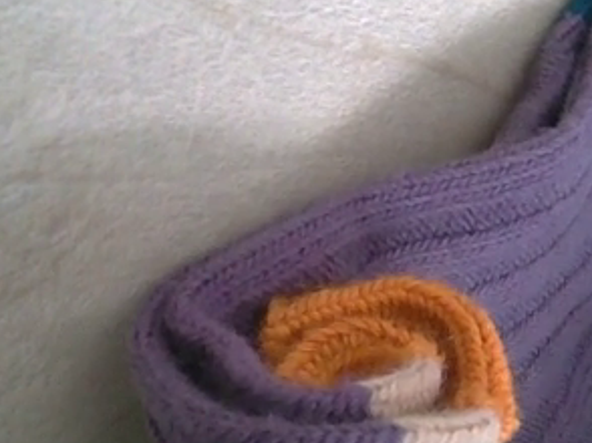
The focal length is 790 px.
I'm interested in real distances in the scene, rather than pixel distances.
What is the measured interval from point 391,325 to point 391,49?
0.036 metres

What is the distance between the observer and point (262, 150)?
9.1cm

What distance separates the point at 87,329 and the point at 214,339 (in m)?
0.014

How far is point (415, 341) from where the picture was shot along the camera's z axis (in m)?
0.085

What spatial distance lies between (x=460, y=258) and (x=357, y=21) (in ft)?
0.107

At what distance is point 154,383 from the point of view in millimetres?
74

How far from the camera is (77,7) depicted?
2.81 inches

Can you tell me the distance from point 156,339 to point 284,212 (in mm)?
24

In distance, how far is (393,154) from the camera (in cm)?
10.6

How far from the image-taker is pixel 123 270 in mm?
82

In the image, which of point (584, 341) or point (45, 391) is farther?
point (584, 341)

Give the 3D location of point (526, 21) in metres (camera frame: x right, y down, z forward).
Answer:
(0.034, -0.030, 0.119)

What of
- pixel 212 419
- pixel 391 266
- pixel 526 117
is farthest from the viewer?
pixel 526 117

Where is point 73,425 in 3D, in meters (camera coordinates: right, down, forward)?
(-0.024, 0.022, 0.083)

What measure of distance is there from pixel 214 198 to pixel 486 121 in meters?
0.050

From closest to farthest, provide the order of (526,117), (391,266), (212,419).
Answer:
(212,419), (391,266), (526,117)

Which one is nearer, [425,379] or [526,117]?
[425,379]

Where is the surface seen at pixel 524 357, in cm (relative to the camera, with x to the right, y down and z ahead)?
(3.4, 2.0, 11.8)

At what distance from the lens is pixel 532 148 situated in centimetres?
10.6

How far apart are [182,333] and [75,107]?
24 mm

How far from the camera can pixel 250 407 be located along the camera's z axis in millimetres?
74

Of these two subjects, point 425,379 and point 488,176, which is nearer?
point 425,379

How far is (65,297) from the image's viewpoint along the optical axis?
78 millimetres
